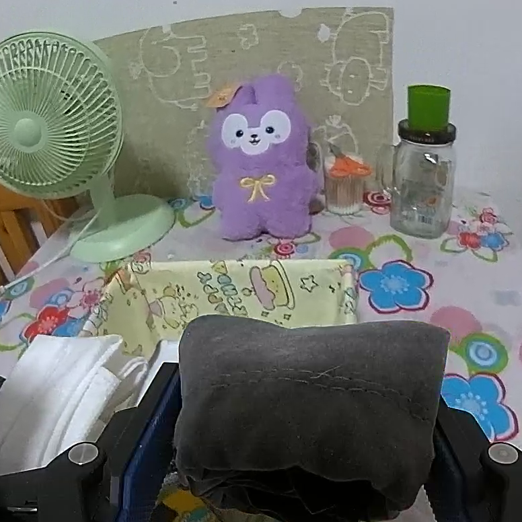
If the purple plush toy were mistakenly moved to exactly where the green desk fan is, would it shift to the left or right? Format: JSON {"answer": "left"}
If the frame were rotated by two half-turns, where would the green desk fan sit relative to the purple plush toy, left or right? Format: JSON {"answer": "left"}
